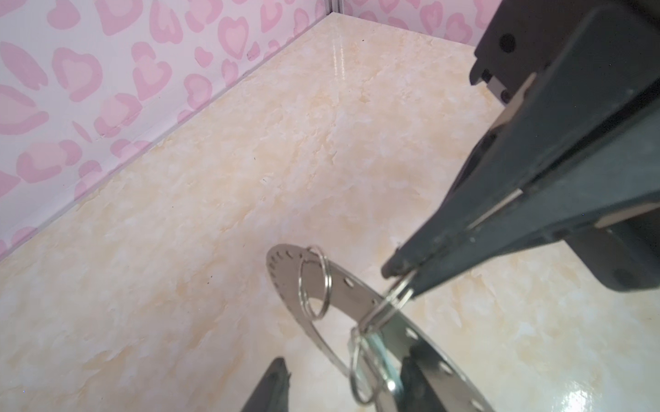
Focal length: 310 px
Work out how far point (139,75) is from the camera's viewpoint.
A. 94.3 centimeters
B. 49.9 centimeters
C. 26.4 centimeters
B
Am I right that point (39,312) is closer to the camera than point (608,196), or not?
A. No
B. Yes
A
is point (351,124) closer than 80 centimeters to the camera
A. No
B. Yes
B
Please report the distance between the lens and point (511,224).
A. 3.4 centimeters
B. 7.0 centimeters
B
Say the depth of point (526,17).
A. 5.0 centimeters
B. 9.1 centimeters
B
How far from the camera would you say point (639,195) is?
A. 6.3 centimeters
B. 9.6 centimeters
A
